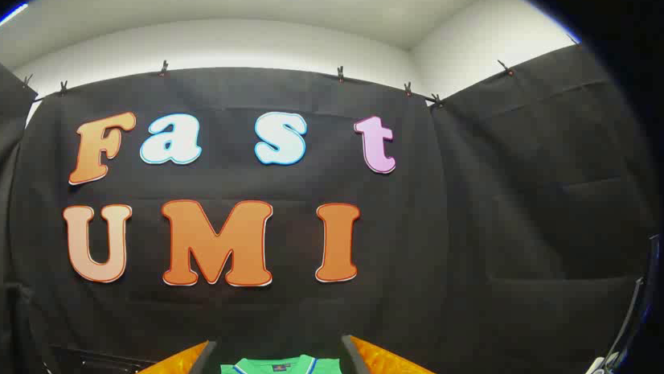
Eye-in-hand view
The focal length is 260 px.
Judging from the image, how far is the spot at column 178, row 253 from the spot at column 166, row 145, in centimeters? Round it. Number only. 46
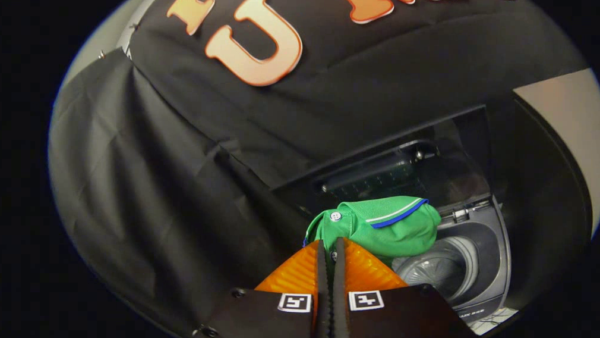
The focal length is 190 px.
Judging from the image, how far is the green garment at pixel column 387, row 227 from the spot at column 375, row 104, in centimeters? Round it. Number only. 49
